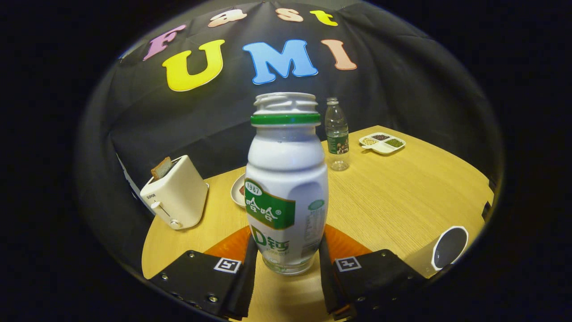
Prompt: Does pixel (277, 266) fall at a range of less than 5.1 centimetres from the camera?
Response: no

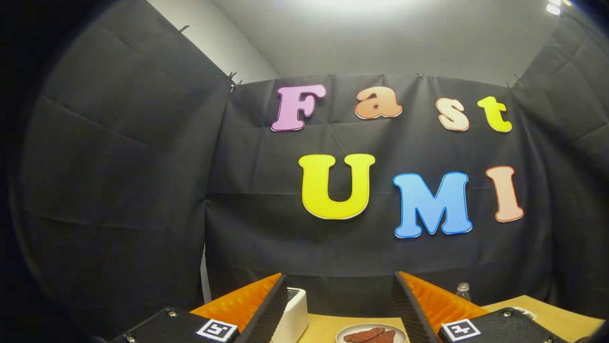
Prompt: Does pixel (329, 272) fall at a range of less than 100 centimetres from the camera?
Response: yes

